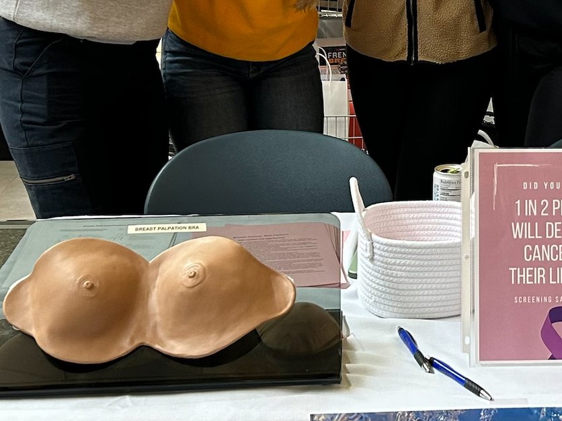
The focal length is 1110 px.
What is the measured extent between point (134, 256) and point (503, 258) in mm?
464

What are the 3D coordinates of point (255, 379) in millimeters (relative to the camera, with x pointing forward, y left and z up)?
(1389, 27, -204)

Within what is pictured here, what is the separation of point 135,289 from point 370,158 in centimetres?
84

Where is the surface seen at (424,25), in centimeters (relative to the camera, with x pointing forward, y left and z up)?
(251, -33, 43)

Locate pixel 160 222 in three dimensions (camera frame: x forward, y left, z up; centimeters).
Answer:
(161, 16, -1)

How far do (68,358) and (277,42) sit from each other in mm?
1245

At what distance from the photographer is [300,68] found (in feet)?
8.46

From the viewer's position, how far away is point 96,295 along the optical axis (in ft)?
4.56

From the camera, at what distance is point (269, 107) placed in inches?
101

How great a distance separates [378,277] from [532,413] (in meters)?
0.33

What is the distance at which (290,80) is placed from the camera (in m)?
2.55

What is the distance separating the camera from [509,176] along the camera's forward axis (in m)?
1.40

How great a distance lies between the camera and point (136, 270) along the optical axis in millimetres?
1417

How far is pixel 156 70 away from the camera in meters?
2.60

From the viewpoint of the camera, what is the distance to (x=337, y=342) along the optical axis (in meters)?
1.44

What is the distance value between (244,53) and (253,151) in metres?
0.34

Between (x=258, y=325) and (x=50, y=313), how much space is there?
25 cm

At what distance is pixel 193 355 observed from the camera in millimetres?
1402
